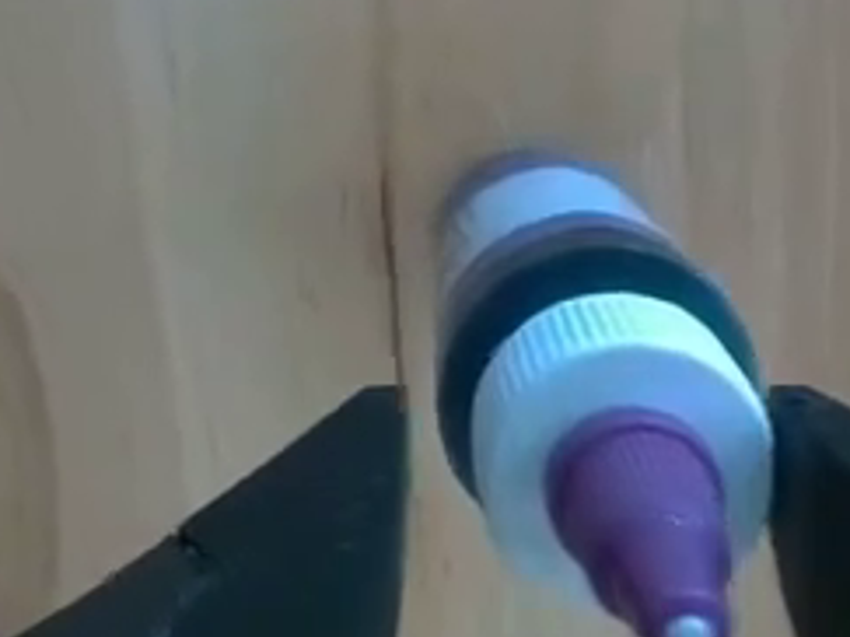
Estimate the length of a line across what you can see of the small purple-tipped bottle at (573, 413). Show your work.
Real size ≈ 3.0 cm
Opposite edges: (442, 413), (764, 413)
Apparent size = 764 − 442 = 322 px
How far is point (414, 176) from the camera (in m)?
0.190
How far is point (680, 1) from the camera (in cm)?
18.7
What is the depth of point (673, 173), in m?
0.192
